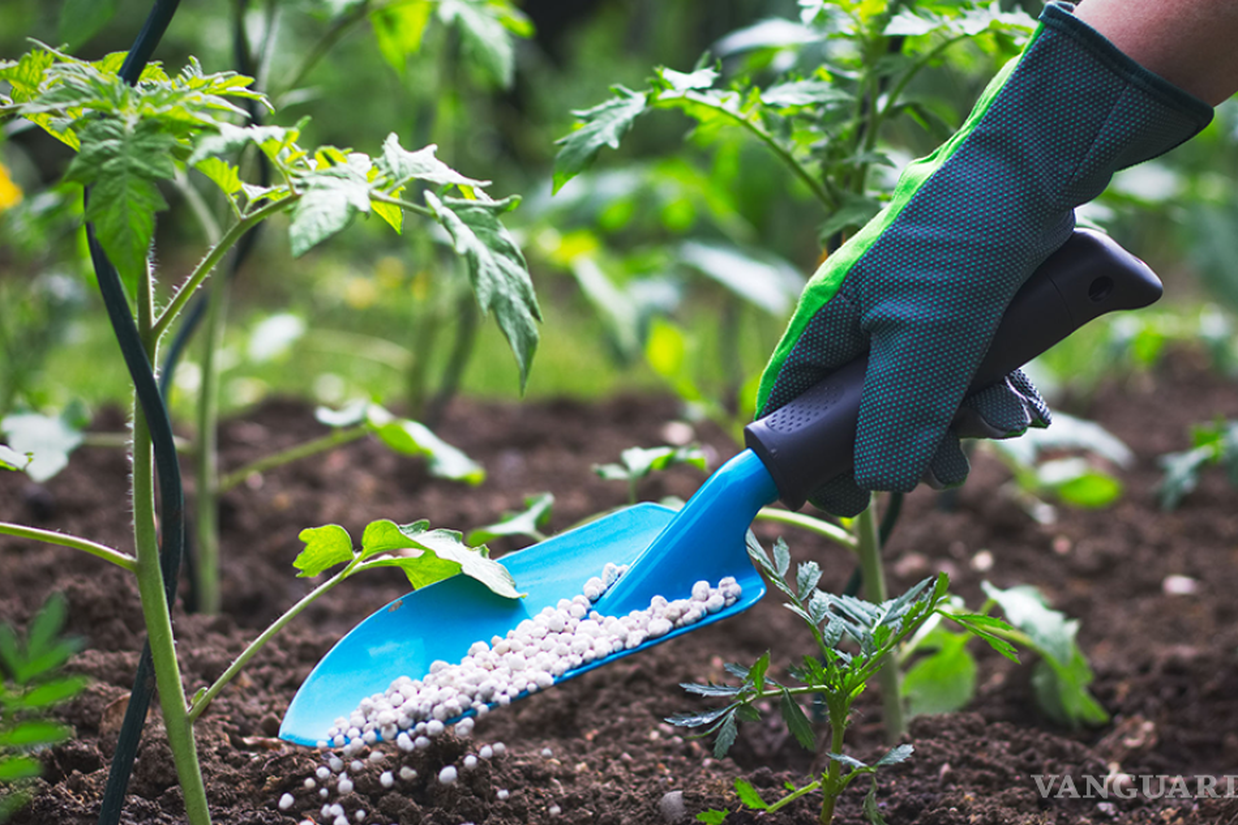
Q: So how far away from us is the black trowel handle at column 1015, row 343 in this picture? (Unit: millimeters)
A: about 468 mm
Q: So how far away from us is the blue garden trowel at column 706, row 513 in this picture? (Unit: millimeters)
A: about 484 mm
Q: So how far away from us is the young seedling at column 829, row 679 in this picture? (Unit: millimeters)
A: about 436 mm
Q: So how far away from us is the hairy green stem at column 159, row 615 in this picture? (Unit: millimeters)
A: about 412 mm
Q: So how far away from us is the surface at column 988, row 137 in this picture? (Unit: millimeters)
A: about 452 mm
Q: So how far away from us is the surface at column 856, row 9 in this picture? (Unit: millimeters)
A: about 494 mm
